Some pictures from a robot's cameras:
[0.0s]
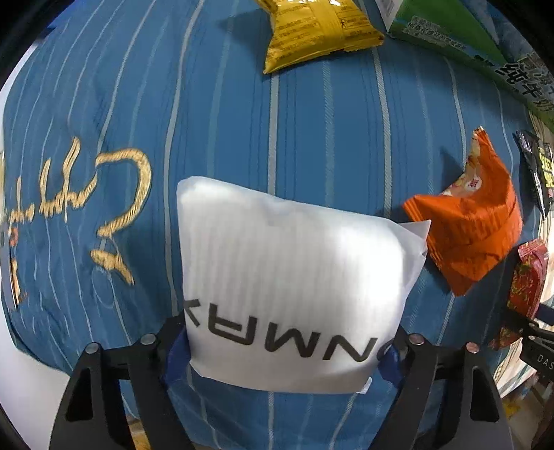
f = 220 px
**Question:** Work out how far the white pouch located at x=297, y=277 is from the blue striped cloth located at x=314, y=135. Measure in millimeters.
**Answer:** about 64 mm

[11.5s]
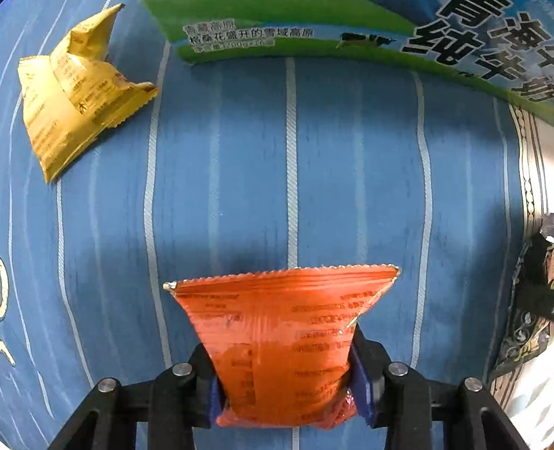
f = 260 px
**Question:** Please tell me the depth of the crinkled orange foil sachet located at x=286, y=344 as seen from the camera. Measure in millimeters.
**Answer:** about 73 mm

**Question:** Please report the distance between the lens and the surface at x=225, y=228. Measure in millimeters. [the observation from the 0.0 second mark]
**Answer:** about 67 mm

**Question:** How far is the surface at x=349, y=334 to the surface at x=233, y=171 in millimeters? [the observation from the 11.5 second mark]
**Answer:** about 91 mm

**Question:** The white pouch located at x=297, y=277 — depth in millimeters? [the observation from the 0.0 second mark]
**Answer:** about 64 mm

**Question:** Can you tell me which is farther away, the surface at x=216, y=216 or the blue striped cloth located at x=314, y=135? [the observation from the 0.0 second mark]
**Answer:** the blue striped cloth located at x=314, y=135

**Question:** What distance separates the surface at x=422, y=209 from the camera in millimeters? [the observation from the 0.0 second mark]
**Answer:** about 84 mm

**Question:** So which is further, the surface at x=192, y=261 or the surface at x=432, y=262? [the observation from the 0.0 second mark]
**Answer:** the surface at x=432, y=262

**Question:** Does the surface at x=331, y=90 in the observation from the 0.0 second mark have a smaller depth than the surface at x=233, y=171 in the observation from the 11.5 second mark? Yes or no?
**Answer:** yes

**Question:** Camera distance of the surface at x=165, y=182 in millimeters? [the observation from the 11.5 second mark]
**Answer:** about 126 mm

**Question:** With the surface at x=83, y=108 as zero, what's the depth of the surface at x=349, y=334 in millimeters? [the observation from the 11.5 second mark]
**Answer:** about -31 mm

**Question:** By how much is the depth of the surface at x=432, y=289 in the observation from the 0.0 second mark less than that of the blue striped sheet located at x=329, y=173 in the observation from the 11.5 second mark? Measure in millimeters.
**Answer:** 39 mm

